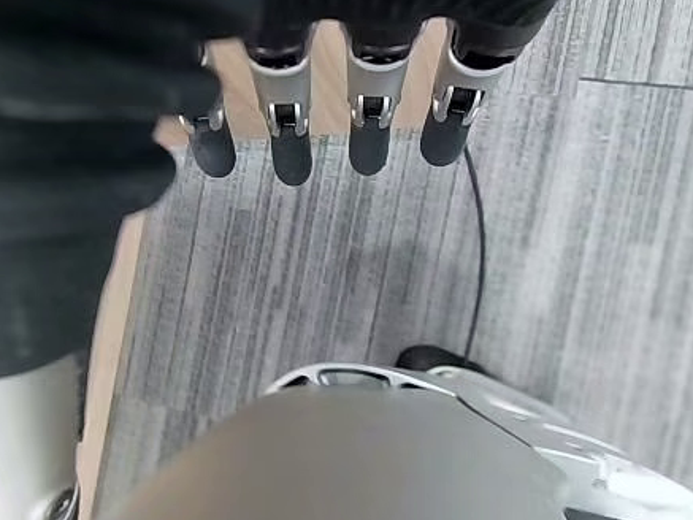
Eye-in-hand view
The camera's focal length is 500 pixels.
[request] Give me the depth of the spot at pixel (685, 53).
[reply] That's 59.9 centimeters.
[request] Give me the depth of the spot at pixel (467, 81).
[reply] That's 12.9 centimeters.
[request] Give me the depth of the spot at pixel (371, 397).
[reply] That's 15.6 centimeters.
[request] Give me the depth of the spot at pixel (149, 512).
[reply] That's 9.7 centimeters.
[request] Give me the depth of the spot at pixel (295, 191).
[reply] That's 63.3 centimeters.
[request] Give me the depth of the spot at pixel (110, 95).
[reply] That's 5.4 centimeters.
